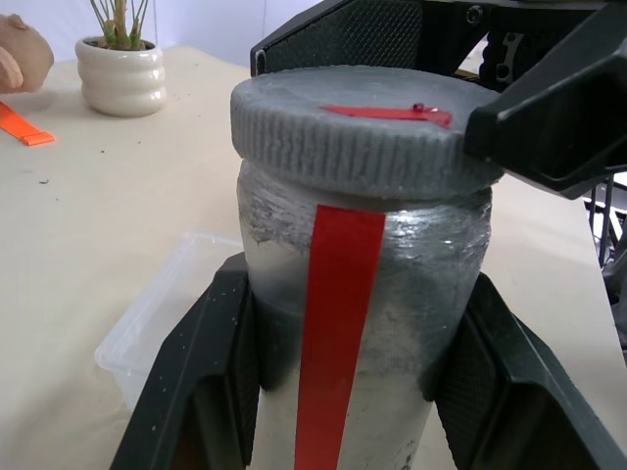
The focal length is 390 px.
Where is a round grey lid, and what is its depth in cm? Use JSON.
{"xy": [325, 164], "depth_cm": 5.3}
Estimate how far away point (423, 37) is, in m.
0.102
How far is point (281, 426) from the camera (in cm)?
7.7
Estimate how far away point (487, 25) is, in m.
0.108
